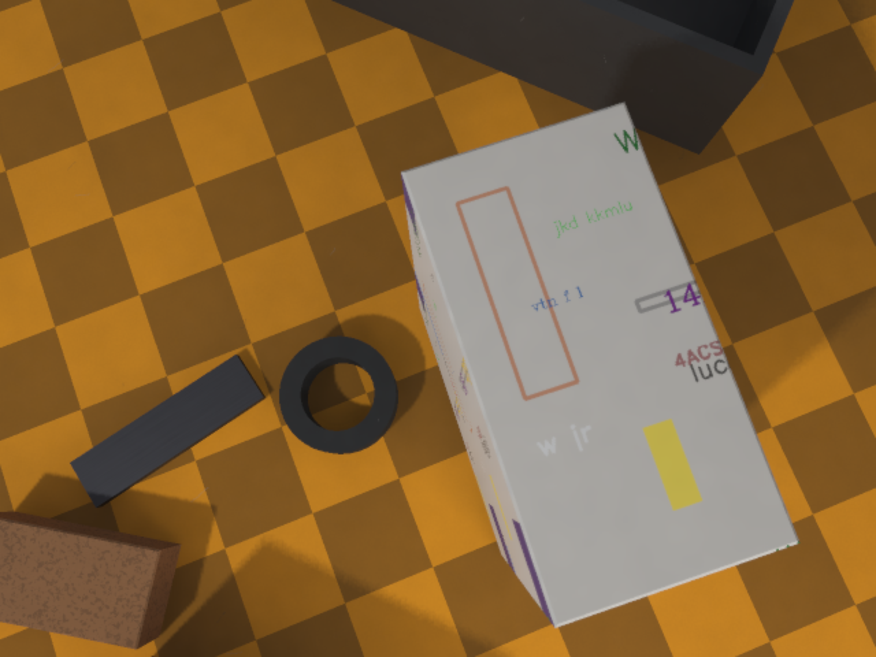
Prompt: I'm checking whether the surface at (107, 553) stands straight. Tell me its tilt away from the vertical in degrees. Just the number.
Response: 90

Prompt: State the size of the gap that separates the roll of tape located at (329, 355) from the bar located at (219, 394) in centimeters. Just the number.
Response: 1.0

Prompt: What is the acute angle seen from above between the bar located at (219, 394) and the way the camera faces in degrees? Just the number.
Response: 58

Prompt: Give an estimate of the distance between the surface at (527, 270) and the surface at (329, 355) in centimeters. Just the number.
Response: 16.9

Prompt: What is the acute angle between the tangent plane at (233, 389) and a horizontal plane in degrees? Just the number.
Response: 0

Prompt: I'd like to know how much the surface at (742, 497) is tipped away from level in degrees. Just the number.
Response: 0

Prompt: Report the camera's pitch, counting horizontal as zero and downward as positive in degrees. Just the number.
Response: 80

